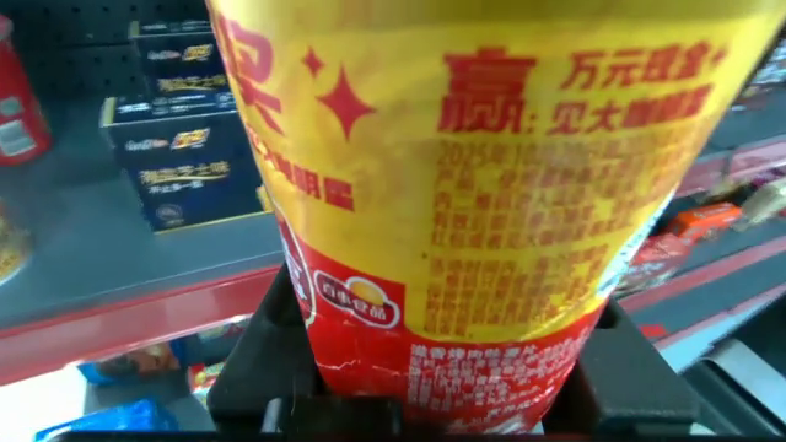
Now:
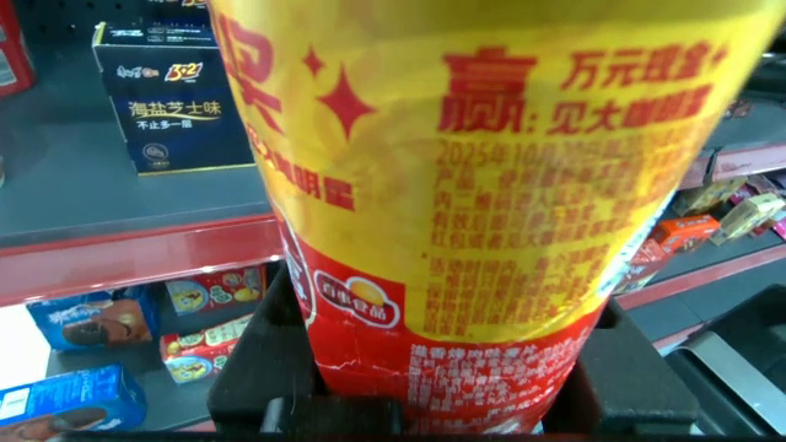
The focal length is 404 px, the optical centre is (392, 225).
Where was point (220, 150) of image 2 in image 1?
[231, 202]
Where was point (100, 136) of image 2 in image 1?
[116, 195]
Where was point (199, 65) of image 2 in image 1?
[205, 131]
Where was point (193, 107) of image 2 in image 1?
[201, 169]
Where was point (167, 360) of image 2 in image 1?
[195, 390]
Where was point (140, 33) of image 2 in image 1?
[146, 107]
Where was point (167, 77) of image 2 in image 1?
[174, 145]
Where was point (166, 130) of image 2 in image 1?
[178, 192]
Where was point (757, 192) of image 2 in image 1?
[781, 173]
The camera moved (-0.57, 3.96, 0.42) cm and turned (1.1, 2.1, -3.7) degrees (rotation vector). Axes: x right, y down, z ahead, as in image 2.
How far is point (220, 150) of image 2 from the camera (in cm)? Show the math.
In image 1: (231, 202)
Lens distortion: small
Without the rotation = (231, 202) rotated by (-1.1, -2.1, 3.7) degrees = (215, 199)
Parallax in y = 199 - 150 = 49 px
Pixels from centre = 199 - 225 = -26 px
Depth = (focal length * move down - pixels from centre * move ahead) / parallax = (404 * 3.96 - (-26) * 0.42) / 49 = (1599.84 - (-10.92)) / 49 = 1610.76 / 49 = 32.9 cm
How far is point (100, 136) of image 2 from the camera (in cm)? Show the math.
In image 1: (116, 195)
Lens distortion: small
Without the rotation = (116, 195) rotated by (-1.1, -2.1, 3.7) degrees = (97, 183)
Parallax in y = 183 - 136 = 47 px
Pixels from centre = 183 - 225 = -42 px
Depth = (focal length * move down - pixels from centre * move ahead) / parallax = (404 * 3.96 - (-42) * 0.42) / 47 = (1599.84 - (-17.64)) / 47 = 1617.48 / 47 = 34.4 cm
